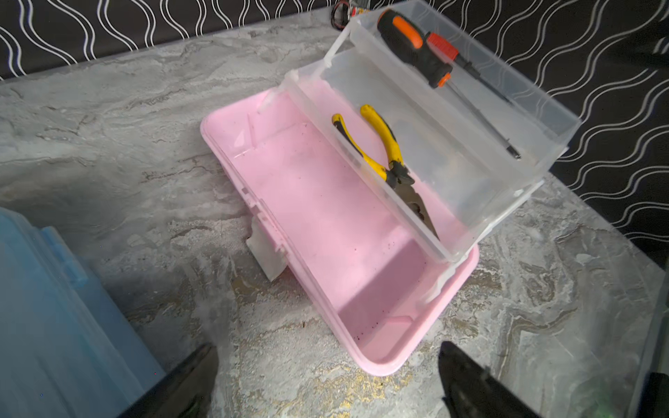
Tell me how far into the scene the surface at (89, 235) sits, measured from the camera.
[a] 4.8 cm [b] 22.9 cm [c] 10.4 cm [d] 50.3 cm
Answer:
b
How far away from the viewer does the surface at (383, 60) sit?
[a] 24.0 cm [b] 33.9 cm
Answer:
a
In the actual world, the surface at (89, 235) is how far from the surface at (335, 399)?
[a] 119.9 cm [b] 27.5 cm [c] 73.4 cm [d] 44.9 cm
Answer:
b
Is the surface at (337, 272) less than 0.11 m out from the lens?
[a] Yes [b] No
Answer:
b
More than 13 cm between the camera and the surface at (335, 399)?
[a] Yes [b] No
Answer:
a
